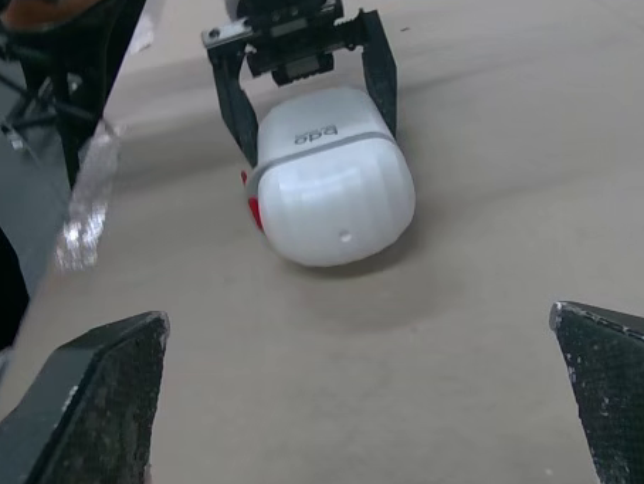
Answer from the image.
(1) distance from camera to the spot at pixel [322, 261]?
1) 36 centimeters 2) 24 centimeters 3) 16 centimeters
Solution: 2)
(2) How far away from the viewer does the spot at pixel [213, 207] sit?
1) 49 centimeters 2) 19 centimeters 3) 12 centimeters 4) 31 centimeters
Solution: 4)
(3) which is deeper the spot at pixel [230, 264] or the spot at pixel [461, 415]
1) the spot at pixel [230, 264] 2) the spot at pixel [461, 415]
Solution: 1)
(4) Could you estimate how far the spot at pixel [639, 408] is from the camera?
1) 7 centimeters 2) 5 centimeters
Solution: 1)
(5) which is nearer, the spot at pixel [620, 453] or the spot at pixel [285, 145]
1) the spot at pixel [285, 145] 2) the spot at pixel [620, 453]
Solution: 2)
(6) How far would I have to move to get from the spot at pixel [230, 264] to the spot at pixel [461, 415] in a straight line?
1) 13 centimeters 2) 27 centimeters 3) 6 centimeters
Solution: 1)
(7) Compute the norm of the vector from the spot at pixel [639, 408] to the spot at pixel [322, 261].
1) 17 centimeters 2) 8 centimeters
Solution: 1)
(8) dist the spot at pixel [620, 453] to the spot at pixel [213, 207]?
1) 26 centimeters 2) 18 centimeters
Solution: 1)
